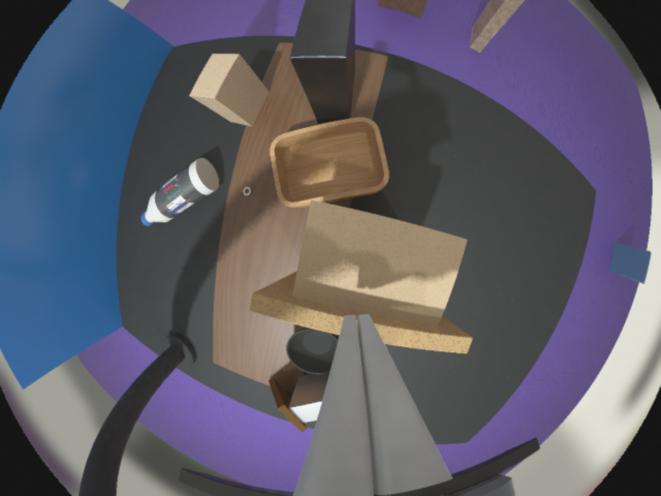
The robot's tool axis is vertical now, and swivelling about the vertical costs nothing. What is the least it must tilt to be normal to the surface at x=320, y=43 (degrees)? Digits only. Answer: 0
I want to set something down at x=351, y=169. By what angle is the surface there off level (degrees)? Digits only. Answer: 0
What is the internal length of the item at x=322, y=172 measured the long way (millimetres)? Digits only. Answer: 136
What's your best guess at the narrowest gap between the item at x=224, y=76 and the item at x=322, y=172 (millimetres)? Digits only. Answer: 73
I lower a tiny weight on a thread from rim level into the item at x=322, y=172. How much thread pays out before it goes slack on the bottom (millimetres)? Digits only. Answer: 42
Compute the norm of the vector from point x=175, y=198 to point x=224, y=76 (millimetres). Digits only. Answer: 202
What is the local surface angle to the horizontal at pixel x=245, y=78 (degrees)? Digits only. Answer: 90
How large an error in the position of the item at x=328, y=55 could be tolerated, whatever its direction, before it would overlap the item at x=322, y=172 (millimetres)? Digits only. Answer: 6
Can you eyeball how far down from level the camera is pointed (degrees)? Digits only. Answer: 79
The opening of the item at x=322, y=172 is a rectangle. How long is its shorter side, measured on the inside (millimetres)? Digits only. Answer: 91
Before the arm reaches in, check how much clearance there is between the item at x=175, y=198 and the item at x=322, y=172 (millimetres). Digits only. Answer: 112
